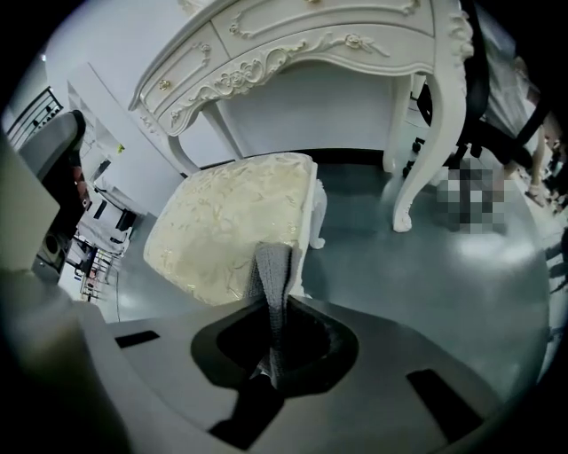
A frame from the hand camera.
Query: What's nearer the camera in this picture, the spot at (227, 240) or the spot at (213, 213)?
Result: the spot at (227, 240)
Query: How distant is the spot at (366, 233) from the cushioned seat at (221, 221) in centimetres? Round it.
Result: about 56 centimeters
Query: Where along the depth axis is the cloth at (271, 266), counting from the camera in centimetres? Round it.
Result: about 10 centimeters
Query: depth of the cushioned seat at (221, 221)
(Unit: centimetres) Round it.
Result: about 16 centimeters
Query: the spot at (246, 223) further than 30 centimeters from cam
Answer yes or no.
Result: no
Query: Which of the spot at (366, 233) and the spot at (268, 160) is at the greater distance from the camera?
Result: the spot at (366, 233)
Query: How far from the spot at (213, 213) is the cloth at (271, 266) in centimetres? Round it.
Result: about 12 centimeters
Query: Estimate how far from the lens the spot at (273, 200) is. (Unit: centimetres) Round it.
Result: about 15 centimeters
